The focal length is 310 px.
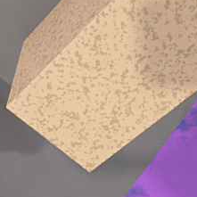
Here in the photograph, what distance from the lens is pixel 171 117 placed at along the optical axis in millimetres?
260

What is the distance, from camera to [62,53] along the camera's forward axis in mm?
122

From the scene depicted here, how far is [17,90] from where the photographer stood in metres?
0.135

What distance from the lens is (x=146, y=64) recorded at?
0.129 m

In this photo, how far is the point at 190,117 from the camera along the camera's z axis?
0.263 meters

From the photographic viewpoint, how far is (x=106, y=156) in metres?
0.148

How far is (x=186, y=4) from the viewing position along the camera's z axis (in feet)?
0.395

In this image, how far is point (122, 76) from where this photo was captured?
13.0cm

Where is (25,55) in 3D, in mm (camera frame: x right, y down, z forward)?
(-42, -25, 174)

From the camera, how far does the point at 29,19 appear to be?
208mm
